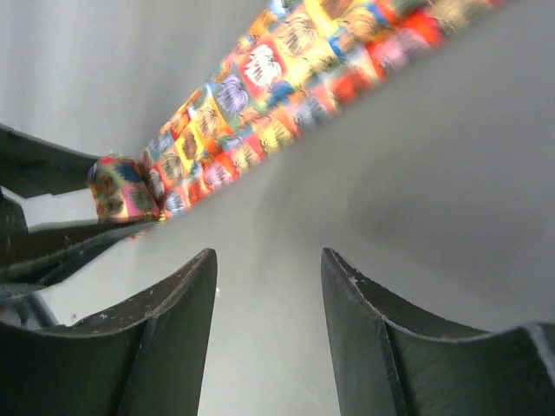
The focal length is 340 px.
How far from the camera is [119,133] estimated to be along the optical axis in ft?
0.862

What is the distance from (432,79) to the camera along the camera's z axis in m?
0.133

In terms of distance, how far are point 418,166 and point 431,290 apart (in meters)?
0.052

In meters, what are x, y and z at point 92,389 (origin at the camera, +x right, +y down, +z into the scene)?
(-0.029, 0.028, 0.053)

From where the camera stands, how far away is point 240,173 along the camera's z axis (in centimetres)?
19.1

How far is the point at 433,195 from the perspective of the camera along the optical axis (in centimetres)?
13.7

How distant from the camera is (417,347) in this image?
5.1 centimetres

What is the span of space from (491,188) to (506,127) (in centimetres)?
2.2

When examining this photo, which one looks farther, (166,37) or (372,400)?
(166,37)

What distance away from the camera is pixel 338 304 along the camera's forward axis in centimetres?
10.9

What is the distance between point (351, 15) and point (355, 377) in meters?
0.130

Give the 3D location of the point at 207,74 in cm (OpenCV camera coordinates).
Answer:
(-4.2, -8.2, 20.3)

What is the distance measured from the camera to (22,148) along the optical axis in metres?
0.173

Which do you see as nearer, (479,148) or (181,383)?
(181,383)

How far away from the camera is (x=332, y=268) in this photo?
122 mm

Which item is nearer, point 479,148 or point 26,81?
point 479,148

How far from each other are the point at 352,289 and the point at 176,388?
0.054 m
